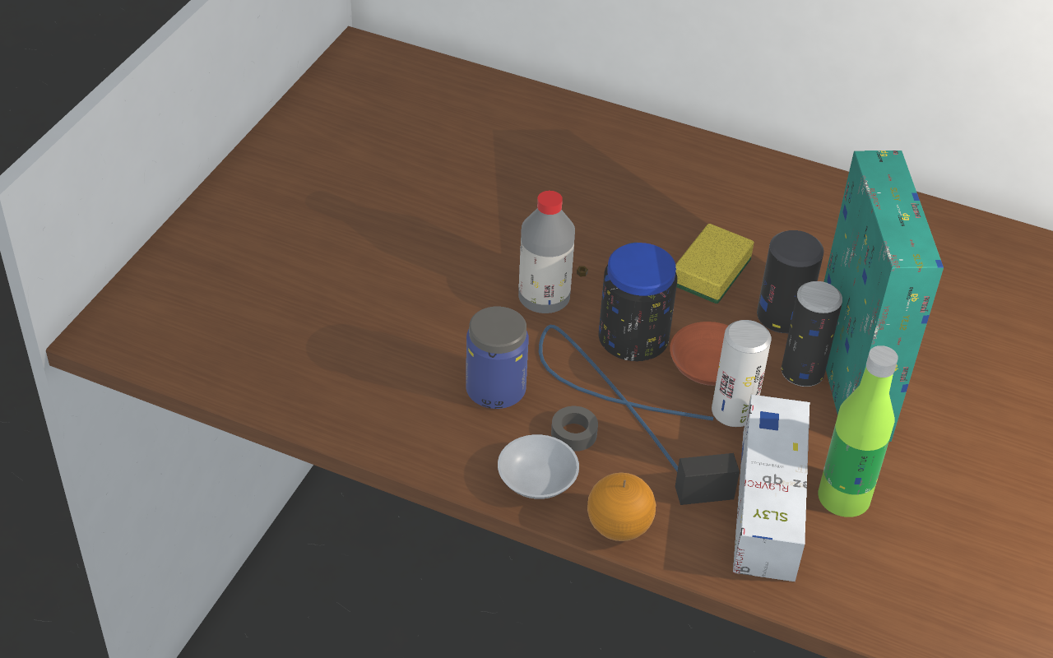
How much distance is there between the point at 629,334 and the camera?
6.284 ft

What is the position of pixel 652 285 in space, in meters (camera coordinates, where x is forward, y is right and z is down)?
(1.866, 0.149, -0.051)

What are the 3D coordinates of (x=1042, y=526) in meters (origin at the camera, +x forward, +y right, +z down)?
(1.793, 0.584, 0.224)

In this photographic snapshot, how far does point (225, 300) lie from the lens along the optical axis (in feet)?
6.578

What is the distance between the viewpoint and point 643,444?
1.859 meters

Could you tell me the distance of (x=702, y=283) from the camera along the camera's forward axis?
2022 millimetres

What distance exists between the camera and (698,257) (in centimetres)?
204.4

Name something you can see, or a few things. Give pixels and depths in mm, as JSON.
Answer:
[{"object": "can", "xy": [787, 276], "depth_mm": 1927}]

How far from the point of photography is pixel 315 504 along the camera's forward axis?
2820mm

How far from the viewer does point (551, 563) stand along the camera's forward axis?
2.748m

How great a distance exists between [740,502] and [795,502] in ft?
0.212

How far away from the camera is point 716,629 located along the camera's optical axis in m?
2.662

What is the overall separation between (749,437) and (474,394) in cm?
33.0

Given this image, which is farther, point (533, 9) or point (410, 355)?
point (533, 9)

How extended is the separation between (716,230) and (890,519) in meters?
0.479

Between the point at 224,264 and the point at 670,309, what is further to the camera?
the point at 224,264

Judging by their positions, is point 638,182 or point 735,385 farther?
point 638,182

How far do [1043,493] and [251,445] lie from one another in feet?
4.265
